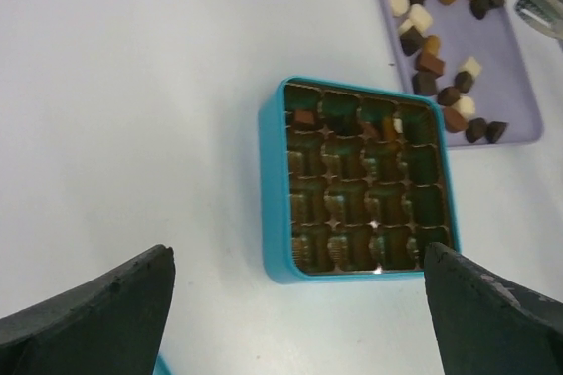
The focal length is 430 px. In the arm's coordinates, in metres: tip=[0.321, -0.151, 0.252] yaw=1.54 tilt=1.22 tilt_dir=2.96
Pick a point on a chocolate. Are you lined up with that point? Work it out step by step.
Chocolate: at (424, 78)
Spot straight below the gripper: (191, 298)
Error right in the picture ~ 0.248 m
Error up in the picture ~ 0.258 m
Picture right, in the arm's axes = (cos(yaw), sin(yaw)) = (cos(1.54), sin(1.54)) = (0.031, 1.000)
Picture up, in the arm's axes = (-sin(yaw), cos(yaw)) = (-1.000, 0.031)
Move = error right * picture right + error up * picture up = 0.248 * (0.031, 1.000) + 0.258 * (-1.000, 0.031) = (-0.250, 0.256) m
New position = tip + move = (0.321, -0.151) + (-0.250, 0.256) = (0.071, 0.105) m
Length of the move = sqrt((-0.250)**2 + 0.256**2) = 0.358 m
Lined up (within 0.02 m)? 0.358 >= 0.02, so no
